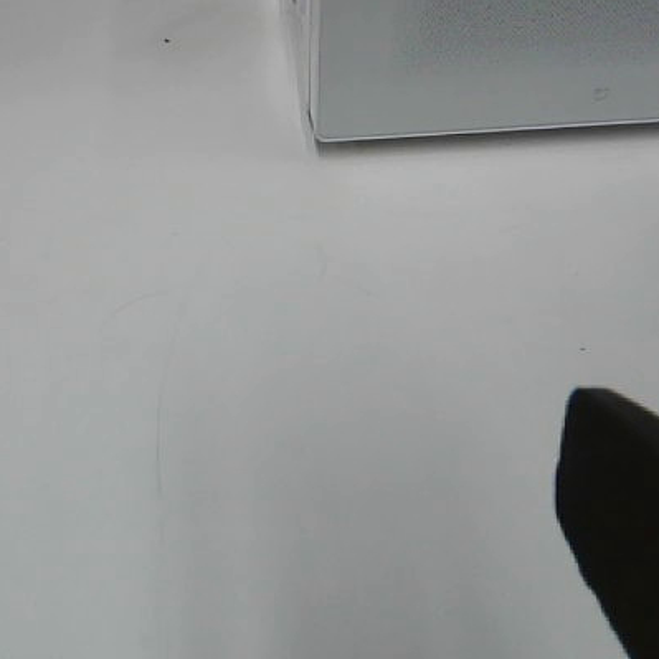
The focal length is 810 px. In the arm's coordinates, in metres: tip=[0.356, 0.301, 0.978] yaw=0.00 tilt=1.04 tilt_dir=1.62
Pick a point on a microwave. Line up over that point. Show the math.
Microwave: at (433, 25)
Where the gripper would land: below the image
Gap right in the image ≈ 0.098 m
Gap up in the image ≈ 0.352 m
Image right, in the arm's axes = (cos(yaw), sin(yaw)) = (cos(0.00), sin(0.00)) = (1.000, 0.000)
Image up, in the arm's axes = (-sin(yaw), cos(yaw)) = (0.000, 1.000)
Move = gap right × image right + gap up × image up = 0.098 × (1.000, 0.000) + 0.352 × (0.000, 1.000) = (0.098, 0.352) m
Target = tip + move = (0.356, 0.301) + (0.098, 0.352) = (0.454, 0.653) m
Distance to move = √(0.098² + 0.352²) = 0.365 m
Lined up before moving (within 0.02 m)? 0.365 ≥ 0.02, so no
